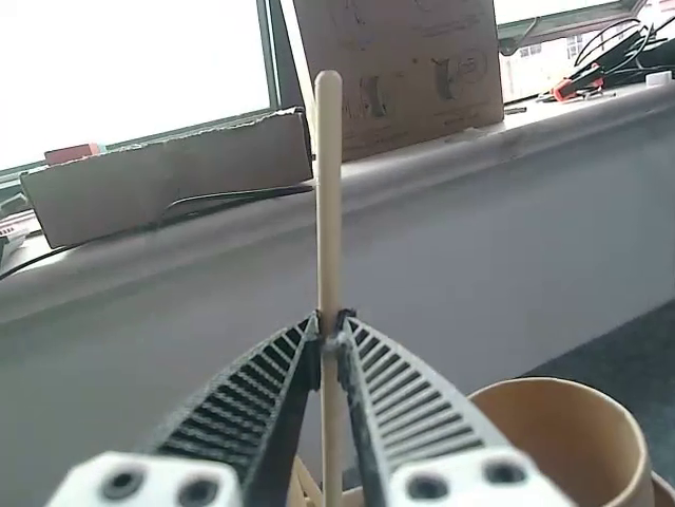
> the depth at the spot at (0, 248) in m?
0.300
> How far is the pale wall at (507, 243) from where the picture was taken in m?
0.472
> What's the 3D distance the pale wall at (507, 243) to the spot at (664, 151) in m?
0.224
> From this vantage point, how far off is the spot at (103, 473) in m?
0.073
